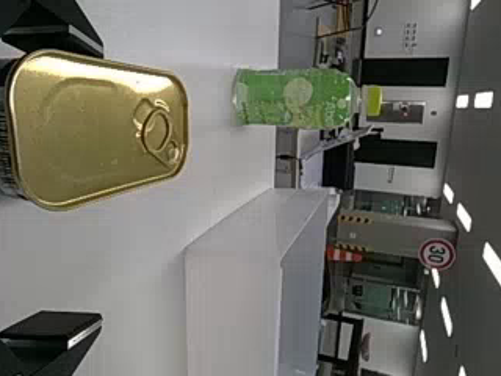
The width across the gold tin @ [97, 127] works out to 0.057 m.
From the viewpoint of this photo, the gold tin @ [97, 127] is 0.138 m away.
